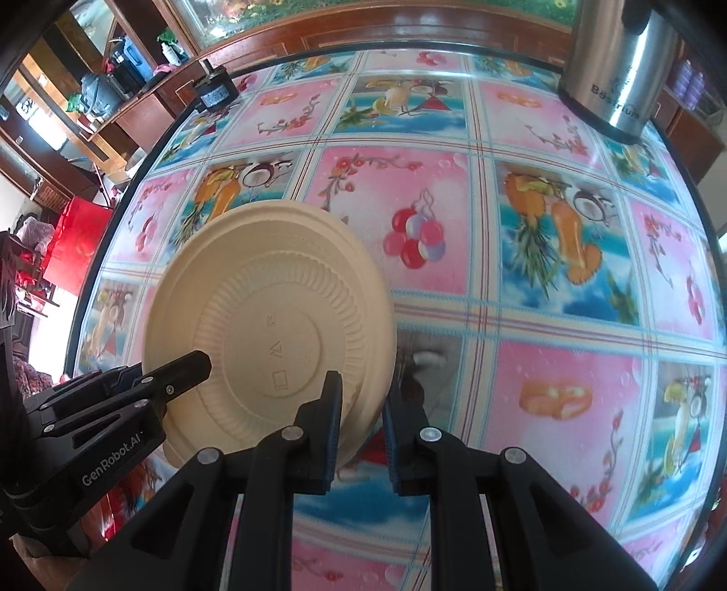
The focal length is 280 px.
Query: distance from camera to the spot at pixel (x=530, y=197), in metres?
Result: 0.169
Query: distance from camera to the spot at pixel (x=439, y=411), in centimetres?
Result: 14.0
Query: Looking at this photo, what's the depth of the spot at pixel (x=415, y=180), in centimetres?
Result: 18.8
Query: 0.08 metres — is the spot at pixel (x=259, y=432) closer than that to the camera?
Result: No
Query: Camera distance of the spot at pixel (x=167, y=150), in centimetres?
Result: 30.1
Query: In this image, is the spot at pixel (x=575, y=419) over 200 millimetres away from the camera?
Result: No
